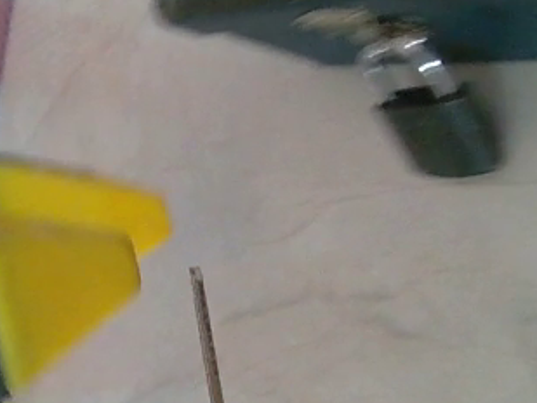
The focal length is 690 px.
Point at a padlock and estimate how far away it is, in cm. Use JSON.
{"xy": [444, 129], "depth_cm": 19.8}
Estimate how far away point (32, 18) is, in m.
0.587
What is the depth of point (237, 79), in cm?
32.7
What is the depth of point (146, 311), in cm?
37.7
